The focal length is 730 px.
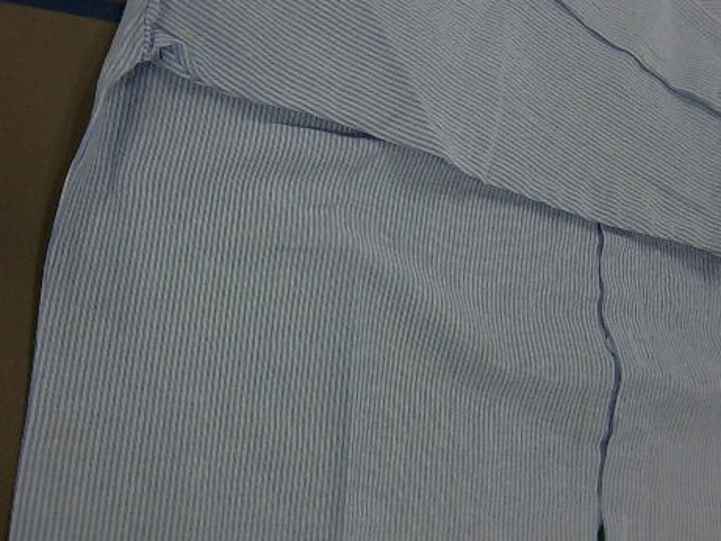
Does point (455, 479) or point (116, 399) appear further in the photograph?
point (455, 479)

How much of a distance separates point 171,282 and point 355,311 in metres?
0.08

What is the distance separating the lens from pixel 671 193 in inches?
15.56

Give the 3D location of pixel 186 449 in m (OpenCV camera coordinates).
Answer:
(-0.069, 0.072, 0.294)

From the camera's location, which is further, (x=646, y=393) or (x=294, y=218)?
(x=646, y=393)

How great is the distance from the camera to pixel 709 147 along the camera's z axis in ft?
1.34

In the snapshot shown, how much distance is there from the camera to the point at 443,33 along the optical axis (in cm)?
35.6

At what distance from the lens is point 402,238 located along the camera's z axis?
33.8cm

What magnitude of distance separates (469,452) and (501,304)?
0.232 ft

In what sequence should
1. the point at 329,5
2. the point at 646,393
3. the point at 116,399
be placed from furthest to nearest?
the point at 646,393 → the point at 329,5 → the point at 116,399

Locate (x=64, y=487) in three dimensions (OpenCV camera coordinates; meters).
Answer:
(-0.112, 0.082, 0.278)

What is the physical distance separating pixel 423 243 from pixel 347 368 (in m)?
0.07

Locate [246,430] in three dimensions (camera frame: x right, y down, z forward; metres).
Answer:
(-0.047, 0.066, 0.303)

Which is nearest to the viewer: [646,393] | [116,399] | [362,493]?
[116,399]

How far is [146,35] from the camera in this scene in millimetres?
304

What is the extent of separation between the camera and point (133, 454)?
28.8 cm

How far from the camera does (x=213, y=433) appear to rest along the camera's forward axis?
298 mm

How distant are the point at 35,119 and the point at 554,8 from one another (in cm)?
26.7

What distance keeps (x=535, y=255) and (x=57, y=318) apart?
221 mm

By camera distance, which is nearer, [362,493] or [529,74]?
[362,493]

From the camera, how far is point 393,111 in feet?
1.12

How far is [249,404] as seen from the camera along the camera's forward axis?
1.001 feet

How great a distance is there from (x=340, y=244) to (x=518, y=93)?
0.13 metres
